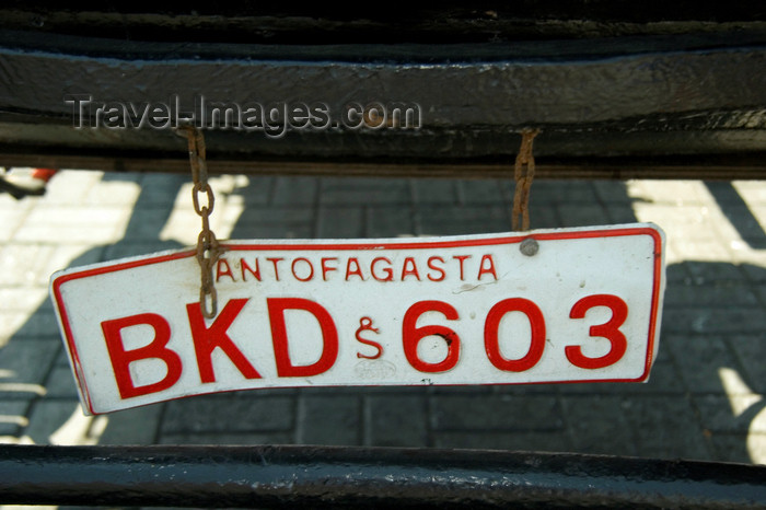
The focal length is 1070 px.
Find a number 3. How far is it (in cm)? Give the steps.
Location: (601, 331)
Edge pixels: (592, 368), (608, 294)
Span in pixels = √((608 − 592)² + (368 − 294)²) = 76 px
Actual span ≈ 4.5 cm
Distance from the camera = focal length × actual span ÷ span in pixels = 1070 × 4.5 ÷ 76 = 63.4 cm
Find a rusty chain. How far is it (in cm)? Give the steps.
Location: (205, 211)
Edge pixels: (192, 126), (211, 316)
Span in pixels = √((211 − 192)² + (316 − 126)²) = 191 px
Actual span ≈ 11.0 cm
Distance from the camera = focal length × actual span ÷ span in pixels = 1070 × 11.0 ÷ 191 = 61.6 cm
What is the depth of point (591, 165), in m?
0.705
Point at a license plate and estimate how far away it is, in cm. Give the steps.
Location: (367, 315)
Edge pixels: (65, 333), (660, 298)
Span in pixels = √((660 − 65)² + (333 − 298)²) = 596 px
Actual span ≈ 35.9 cm
Distance from the camera = focal length × actual span ÷ span in pixels = 1070 × 35.9 ÷ 596 = 64.5 cm
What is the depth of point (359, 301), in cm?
64.2
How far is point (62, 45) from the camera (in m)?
0.571
